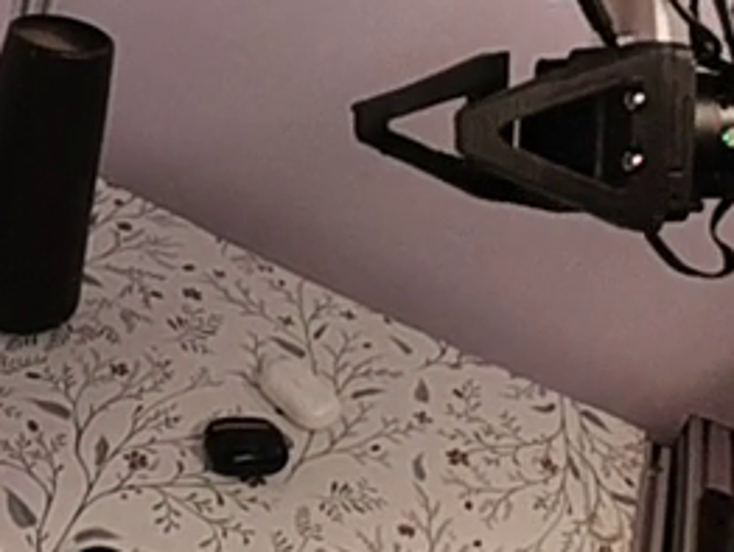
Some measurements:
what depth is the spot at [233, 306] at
773 mm
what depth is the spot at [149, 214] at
855 mm
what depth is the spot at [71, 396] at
614 mm
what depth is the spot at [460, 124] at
308 mm
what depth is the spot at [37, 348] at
641 mm
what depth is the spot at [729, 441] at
810 mm
